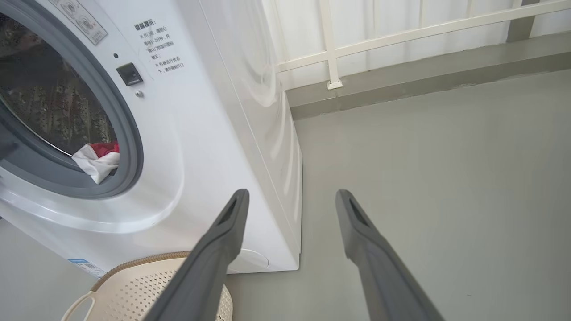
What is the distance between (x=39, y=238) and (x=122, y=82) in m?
0.467

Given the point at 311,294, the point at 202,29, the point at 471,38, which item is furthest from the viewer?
the point at 471,38

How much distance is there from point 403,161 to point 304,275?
484 mm

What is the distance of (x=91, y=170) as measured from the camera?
408mm

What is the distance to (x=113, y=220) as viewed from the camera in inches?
16.67

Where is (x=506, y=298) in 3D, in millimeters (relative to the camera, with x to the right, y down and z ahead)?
(400, 218, 373)

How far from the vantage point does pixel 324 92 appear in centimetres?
112.4

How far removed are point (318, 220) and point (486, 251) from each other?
375 millimetres

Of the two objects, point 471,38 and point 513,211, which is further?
point 471,38

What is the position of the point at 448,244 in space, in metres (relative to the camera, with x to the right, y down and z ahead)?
(0.360, 0.146, 0.475)

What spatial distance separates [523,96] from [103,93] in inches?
50.43

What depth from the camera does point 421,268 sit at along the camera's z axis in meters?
0.453

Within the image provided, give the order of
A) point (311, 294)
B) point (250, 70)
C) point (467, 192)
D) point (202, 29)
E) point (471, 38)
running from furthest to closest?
point (471, 38) → point (467, 192) → point (311, 294) → point (250, 70) → point (202, 29)

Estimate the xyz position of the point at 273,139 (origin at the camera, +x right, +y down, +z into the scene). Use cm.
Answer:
(-2.4, -8.1, 45.0)

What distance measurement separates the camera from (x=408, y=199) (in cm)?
59.5

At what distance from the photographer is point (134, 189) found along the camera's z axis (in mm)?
374

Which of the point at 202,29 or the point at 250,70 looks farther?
the point at 250,70

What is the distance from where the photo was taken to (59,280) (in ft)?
2.194

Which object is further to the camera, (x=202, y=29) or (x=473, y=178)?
(x=473, y=178)

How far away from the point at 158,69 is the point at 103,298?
50.5 cm

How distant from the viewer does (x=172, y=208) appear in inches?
14.72

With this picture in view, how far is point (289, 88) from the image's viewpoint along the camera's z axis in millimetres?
1246

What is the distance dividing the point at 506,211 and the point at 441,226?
0.513ft
